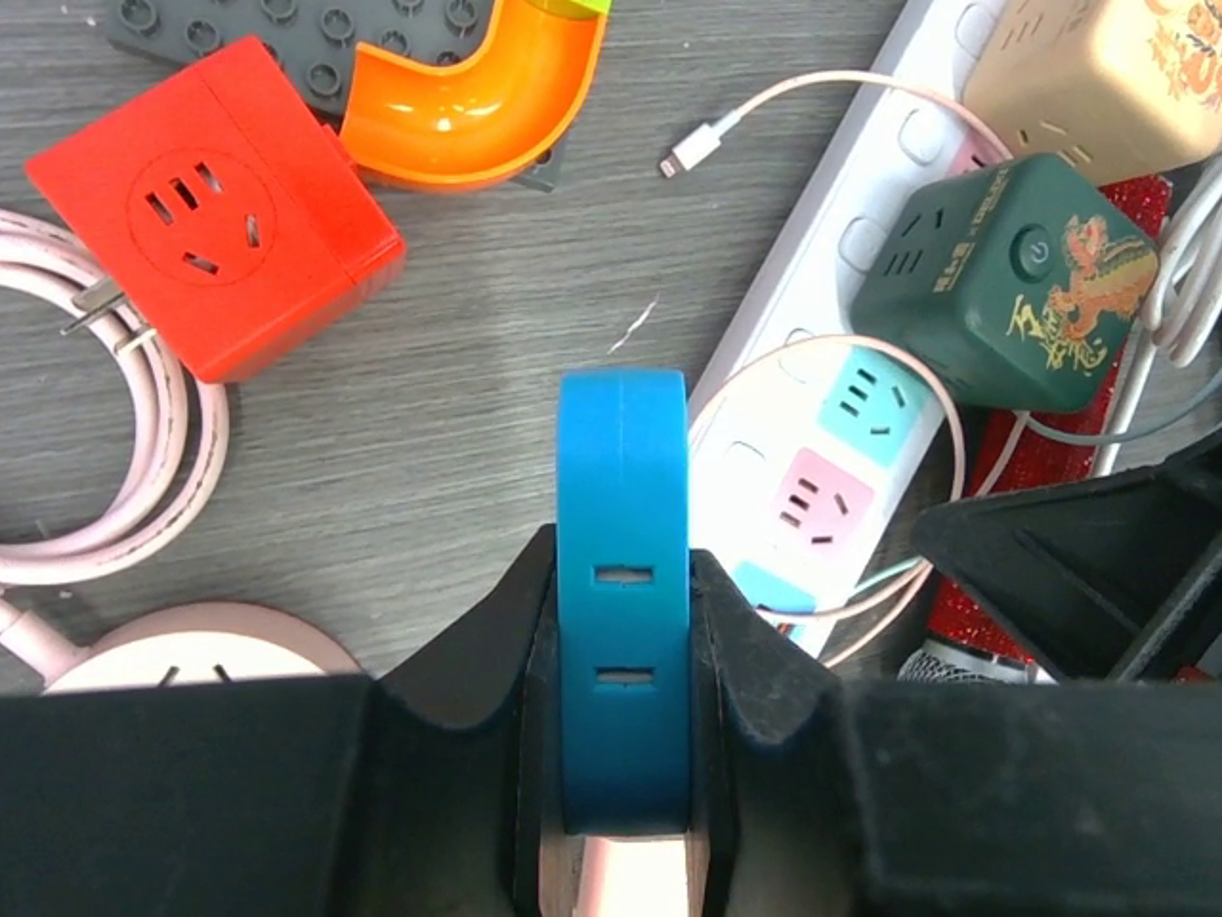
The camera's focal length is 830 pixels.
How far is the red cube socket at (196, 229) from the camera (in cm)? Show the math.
Actual span ≈ 5.9 cm
Endpoints: (118, 283), (334, 136)
Apparent span = √((334 - 118)² + (283 - 136)²) = 261 px
Depth = focal length · actual span / apparent span = 830 · 5.9 / 261 = 18.8 cm
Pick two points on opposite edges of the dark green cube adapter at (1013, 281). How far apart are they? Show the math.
Actual span ≈ 7.5 cm
Endpoints: (900, 219), (1124, 343)
Apparent span = √((1124 - 900)² + (343 - 219)²) = 256 px
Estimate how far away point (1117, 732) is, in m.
0.03
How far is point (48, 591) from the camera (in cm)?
23.8
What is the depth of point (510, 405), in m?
0.27
